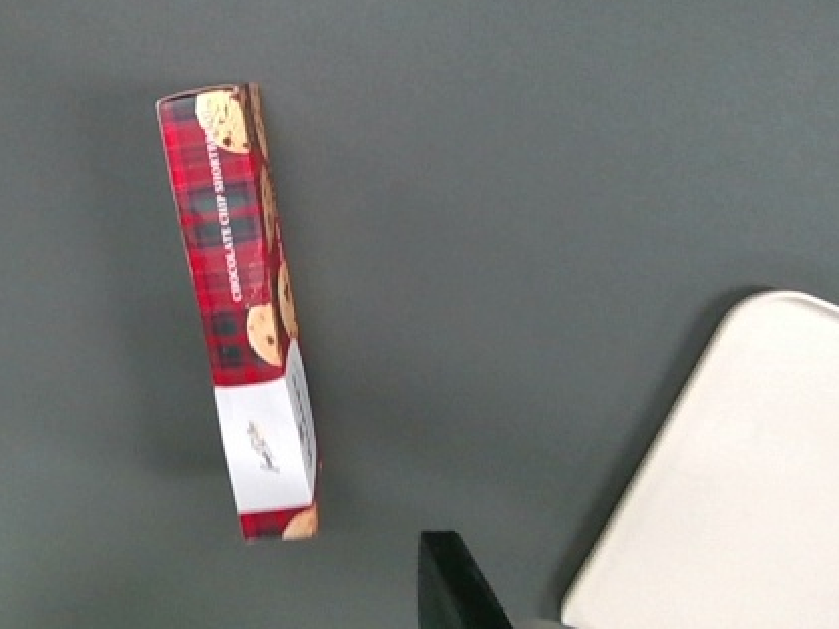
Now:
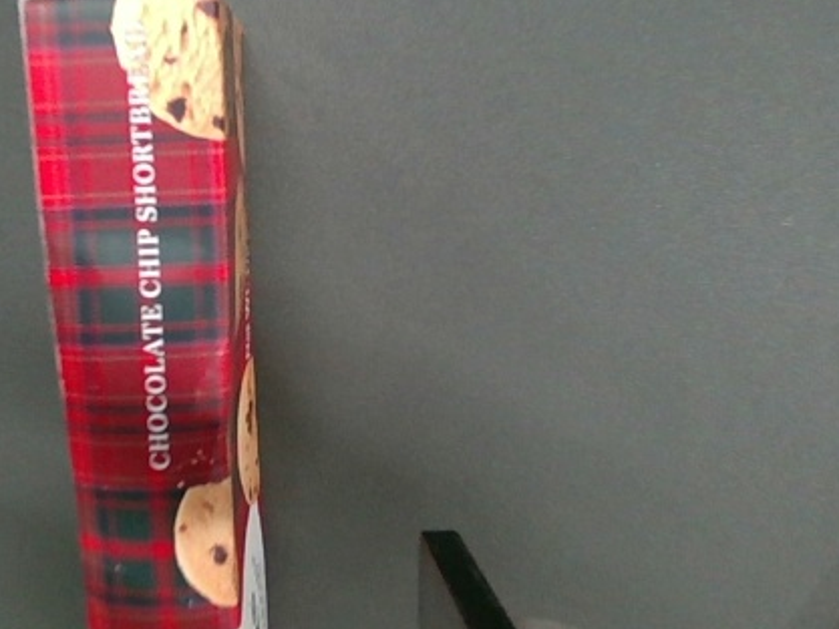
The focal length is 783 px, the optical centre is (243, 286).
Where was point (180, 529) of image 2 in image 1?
[249, 327]
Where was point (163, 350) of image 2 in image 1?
[233, 247]
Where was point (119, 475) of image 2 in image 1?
[220, 305]
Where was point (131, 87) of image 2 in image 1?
[207, 135]
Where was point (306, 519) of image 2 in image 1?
[327, 351]
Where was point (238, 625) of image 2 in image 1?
[283, 375]
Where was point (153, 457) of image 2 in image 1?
[234, 295]
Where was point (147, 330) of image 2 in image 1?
[225, 239]
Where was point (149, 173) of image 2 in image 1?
[219, 170]
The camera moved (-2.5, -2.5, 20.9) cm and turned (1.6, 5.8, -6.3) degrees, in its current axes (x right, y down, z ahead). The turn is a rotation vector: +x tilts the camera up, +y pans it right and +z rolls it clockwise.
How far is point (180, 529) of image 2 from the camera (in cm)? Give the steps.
Same point in image 1: (249, 327)
Lens distortion: small
With the camera's turn undone = (249, 327) rotated by (-1.6, -5.8, 6.3) degrees = (164, 345)
Parallax in y = 345 - 529 = -184 px
Pixels from centre = 345 - 286 = 59 px
Depth = (focal length * move down - pixels from centre * move ahead) / parallax = (783 * (-2.5) - 59 * 20.9) / (-184) = (-1957.5 - 1233.1) / (-184) = -3190.6 / (-184) = 17.3 cm
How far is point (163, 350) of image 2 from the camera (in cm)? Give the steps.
Same point in image 1: (233, 247)
Lens distortion: small
With the camera's turn undone = (233, 247) rotated by (-1.6, -5.8, 6.3) degrees = (157, 263)
Parallax in y = 263 - 350 = -87 px
Pixels from centre = 263 - 286 = -23 px
Depth = (focal length * move down - pixels from centre * move ahead) / parallax = (783 * (-2.5) - (-23) * 20.9) / (-87) = (-1957.5 - (-480.7)) / (-87) = -1476.8 / (-87) = 17.0 cm
